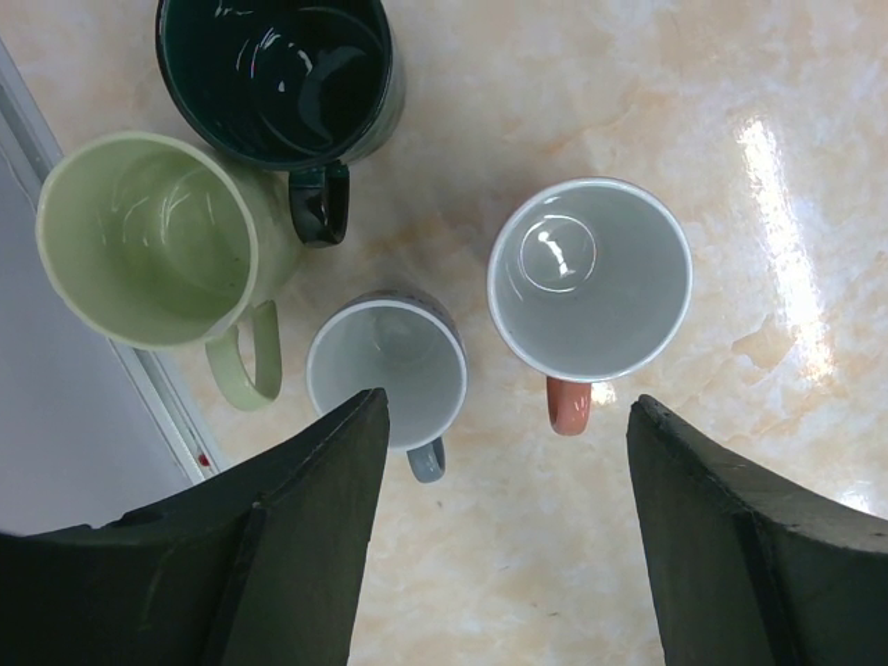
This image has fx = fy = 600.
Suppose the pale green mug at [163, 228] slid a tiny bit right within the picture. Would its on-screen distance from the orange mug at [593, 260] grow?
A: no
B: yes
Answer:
A
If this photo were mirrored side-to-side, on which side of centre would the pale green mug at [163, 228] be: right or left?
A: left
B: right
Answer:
B
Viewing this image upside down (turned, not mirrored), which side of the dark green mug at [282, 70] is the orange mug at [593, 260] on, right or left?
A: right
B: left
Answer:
B
